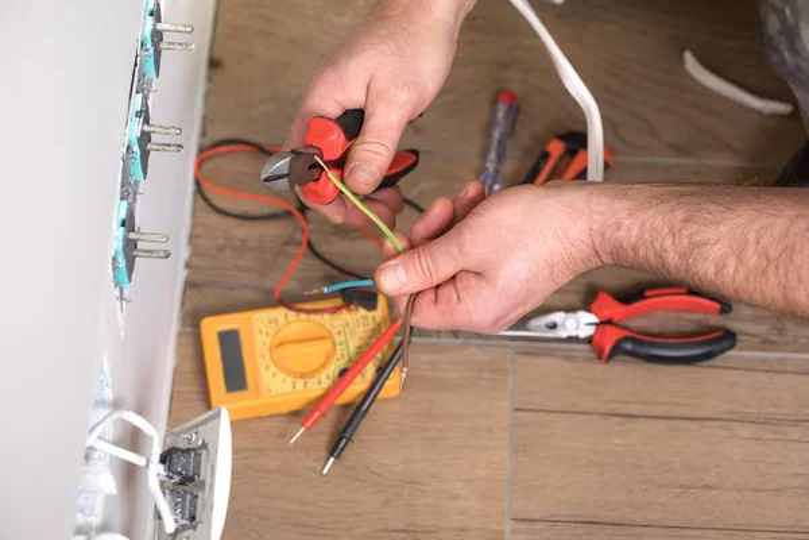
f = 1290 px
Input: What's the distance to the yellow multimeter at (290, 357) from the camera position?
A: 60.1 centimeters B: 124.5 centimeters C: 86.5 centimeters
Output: C
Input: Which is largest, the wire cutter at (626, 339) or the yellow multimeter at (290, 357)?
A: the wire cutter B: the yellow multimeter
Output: A
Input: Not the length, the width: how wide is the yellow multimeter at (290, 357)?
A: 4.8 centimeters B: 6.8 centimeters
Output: B
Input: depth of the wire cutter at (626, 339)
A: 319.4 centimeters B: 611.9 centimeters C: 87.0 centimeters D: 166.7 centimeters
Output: C
